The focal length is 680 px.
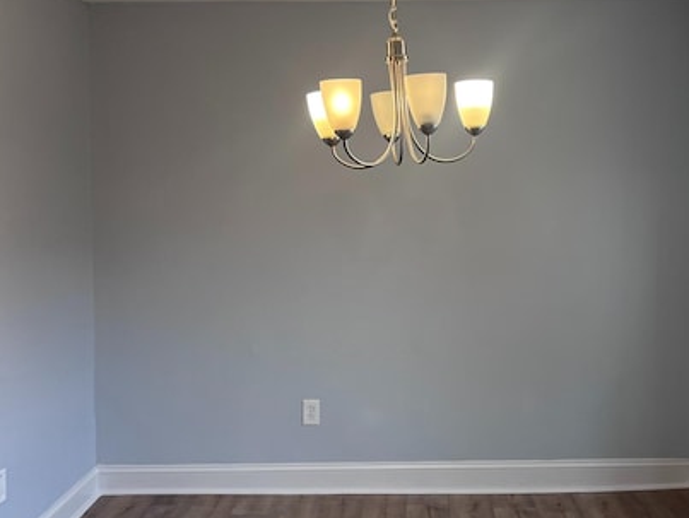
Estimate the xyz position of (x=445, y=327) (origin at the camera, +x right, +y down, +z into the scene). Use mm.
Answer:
(486, 326, 3247)

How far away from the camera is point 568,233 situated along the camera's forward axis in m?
3.14

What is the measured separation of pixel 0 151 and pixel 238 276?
1.12m

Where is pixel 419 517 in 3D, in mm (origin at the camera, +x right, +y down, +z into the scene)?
(340, 1143, 3058)

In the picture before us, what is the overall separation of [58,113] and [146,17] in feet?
2.00

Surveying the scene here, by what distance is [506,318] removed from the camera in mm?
3211

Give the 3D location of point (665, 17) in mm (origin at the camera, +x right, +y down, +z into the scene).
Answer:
(1495, -1124, 3002)

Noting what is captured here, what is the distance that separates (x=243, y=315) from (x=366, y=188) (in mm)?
839

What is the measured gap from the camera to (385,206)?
3.22 m

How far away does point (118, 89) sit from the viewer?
10.8 ft

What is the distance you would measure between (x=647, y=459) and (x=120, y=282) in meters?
2.65

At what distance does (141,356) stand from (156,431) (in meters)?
0.37

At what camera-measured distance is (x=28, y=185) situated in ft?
9.22

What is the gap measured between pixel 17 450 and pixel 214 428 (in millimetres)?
867

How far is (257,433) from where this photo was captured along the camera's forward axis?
3.38 metres

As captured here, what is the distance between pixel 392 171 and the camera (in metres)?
3.20

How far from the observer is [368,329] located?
10.8 ft

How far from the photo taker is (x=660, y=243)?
3.09 m
